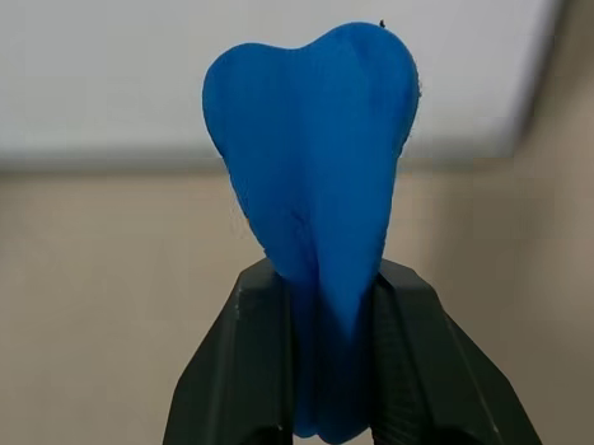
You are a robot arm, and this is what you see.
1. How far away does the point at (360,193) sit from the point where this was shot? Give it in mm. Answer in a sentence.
I'd say 80 millimeters.
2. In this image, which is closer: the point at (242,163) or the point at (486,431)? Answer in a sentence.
The point at (486,431) is nearer.
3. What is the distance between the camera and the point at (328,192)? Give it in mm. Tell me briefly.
82 millimeters from the camera.
